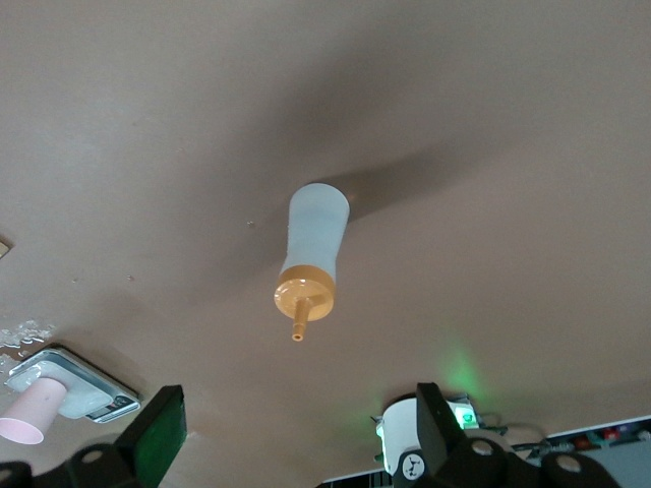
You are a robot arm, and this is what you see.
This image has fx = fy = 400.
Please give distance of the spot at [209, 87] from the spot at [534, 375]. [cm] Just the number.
64.0

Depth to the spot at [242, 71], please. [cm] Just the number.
38.5

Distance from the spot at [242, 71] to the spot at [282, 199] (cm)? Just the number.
14.8

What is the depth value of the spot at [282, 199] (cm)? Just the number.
47.2

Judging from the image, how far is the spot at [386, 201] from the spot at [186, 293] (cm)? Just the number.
32.7

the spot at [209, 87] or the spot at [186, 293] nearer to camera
spot at [209, 87]

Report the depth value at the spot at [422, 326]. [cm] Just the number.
58.8

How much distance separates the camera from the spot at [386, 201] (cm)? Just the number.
46.2

